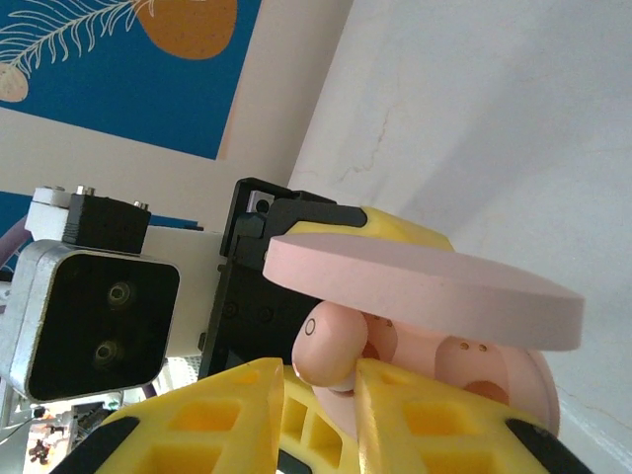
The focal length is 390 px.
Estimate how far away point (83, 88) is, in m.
0.561
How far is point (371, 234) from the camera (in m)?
0.108
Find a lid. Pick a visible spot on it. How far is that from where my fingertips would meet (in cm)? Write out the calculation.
Where the fingertips would meet: at (319, 375), depth ≈ 9.4 cm
Lid: at (425, 286), depth ≈ 6.0 cm
Forward = object depth - fingertip depth = 6.0 - 9.4 = -3.4 cm
Right of the fingertips ≈ 1.6 cm
Down from the fingertips ≈ -2.6 cm
Distance = √(forward² + right² + down²) = √((-3.4)² + 1.6² + (-2.6)²) = 4.6 cm
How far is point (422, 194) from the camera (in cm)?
45.8
